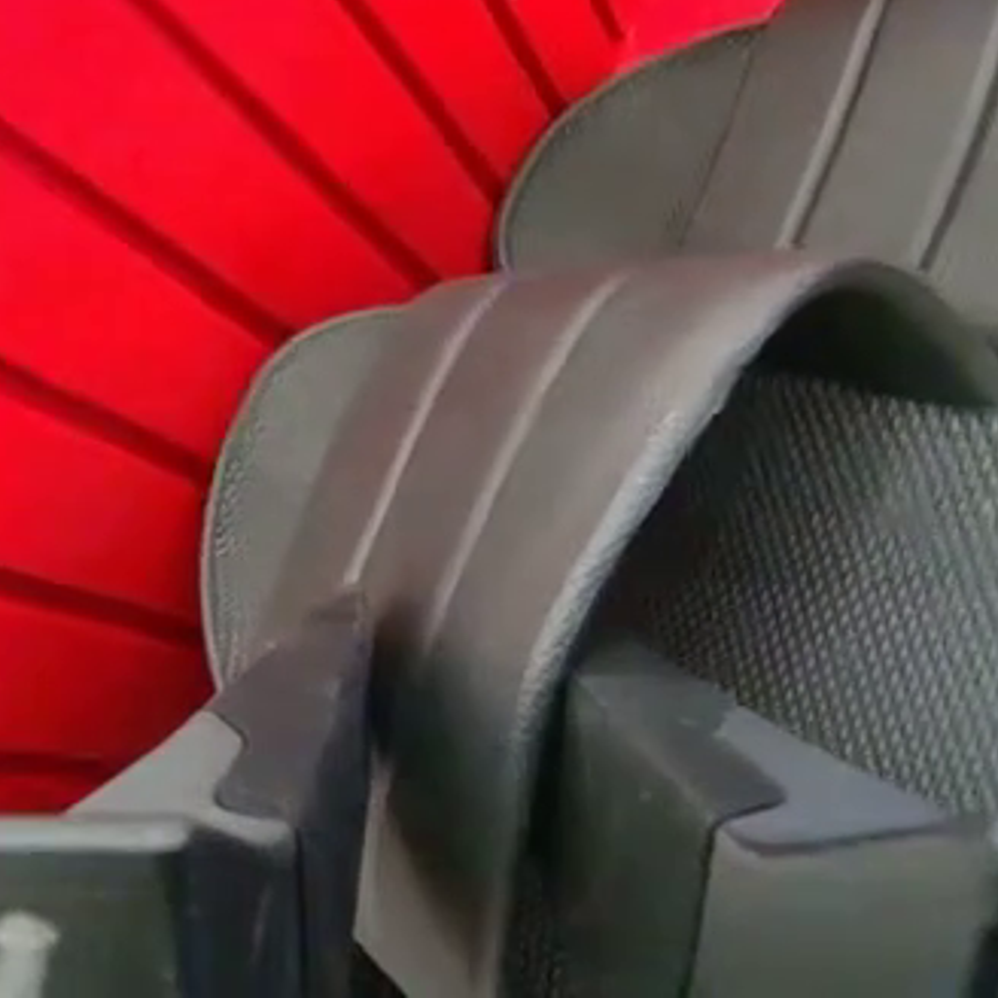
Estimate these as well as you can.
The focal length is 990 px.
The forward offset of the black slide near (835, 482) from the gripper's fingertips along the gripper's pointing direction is 0.025 meters.
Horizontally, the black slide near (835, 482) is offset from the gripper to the right.
